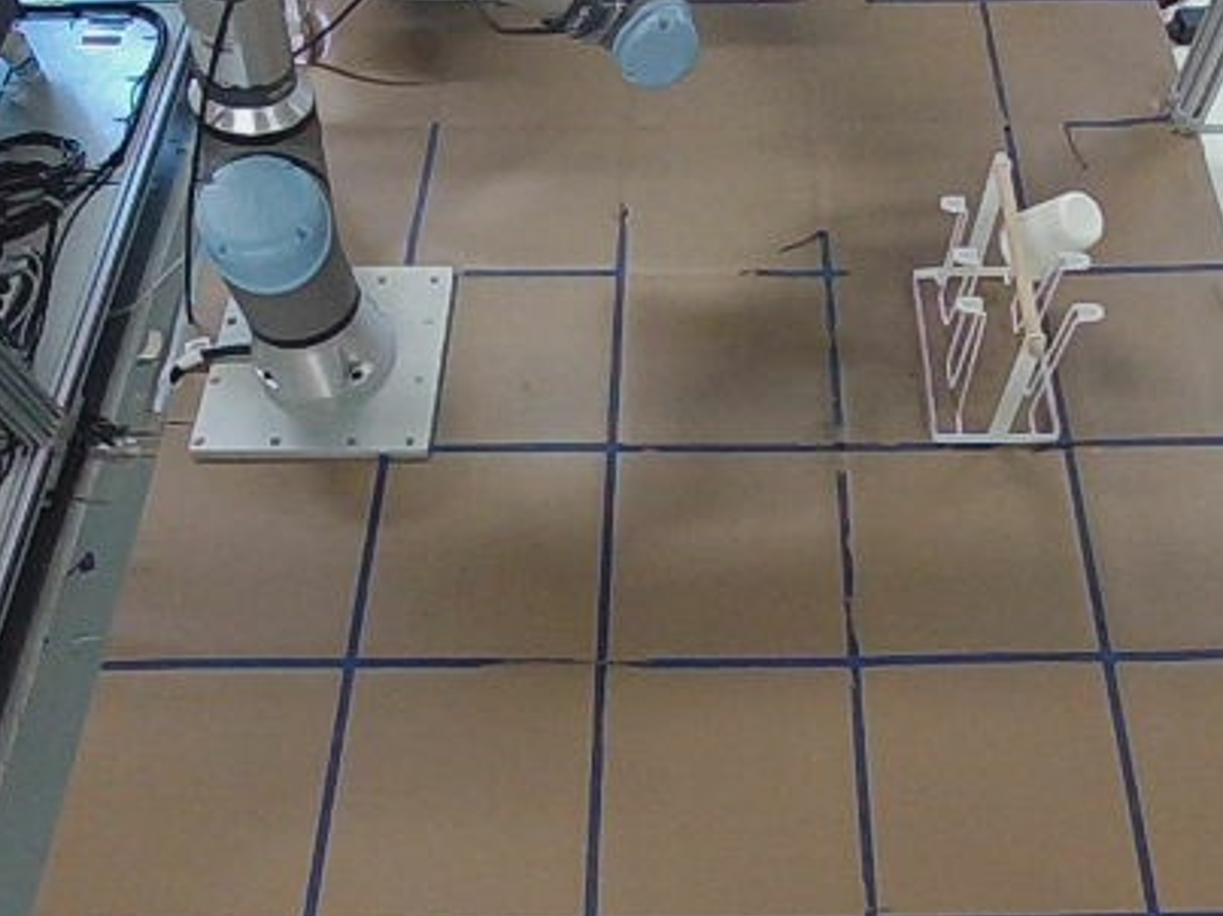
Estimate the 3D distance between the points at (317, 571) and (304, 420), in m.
0.18
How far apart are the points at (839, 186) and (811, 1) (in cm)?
35.6
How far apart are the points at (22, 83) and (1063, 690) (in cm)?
253.0
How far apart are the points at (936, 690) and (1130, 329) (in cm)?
49.5
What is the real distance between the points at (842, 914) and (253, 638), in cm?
60.7
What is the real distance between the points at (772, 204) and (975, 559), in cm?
51.5
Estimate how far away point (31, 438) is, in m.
1.96
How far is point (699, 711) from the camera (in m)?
1.04
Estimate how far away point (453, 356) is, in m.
1.24
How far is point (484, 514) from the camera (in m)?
1.15
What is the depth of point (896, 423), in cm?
119.3
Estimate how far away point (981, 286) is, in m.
1.29
